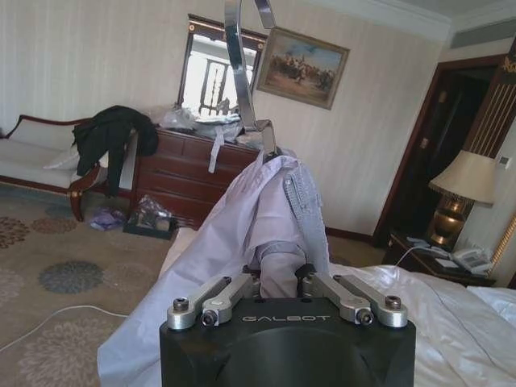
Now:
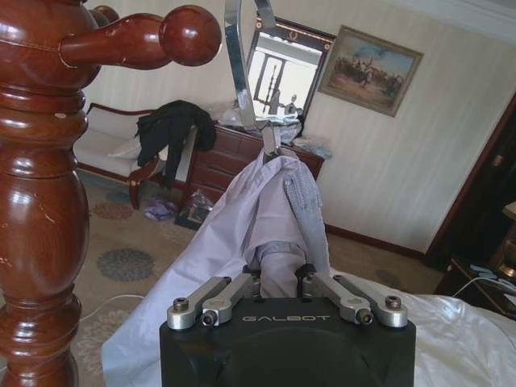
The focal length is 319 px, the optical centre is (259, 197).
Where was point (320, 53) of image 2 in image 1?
[255, 52]
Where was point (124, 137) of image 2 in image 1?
[60, 149]
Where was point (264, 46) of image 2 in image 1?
[201, 50]
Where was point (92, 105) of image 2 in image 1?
[21, 117]
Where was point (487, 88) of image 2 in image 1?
[408, 78]
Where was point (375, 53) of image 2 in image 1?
[306, 51]
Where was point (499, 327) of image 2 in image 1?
[428, 284]
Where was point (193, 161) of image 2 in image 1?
[137, 167]
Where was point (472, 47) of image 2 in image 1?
[391, 42]
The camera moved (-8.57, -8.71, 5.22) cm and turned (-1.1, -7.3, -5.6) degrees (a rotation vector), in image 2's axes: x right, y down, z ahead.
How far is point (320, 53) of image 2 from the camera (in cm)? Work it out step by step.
In image 1: (255, 52)
Lens distortion: small
With the camera's turn undone = (255, 52) rotated by (1.1, 7.3, 5.6) degrees = (311, 45)
Shift in x = 311 - 320 = -9 px, too small to triangulate
Depth by eye ~ 297.9 cm
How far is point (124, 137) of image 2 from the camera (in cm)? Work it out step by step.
In image 1: (60, 149)
Lens distortion: small
With the camera's turn undone = (60, 149) rotated by (1.1, 7.3, 5.6) degrees = (117, 130)
Shift in x = 117 - 124 = -7 px, too small to triangulate
Depth by eye ~ 328.1 cm
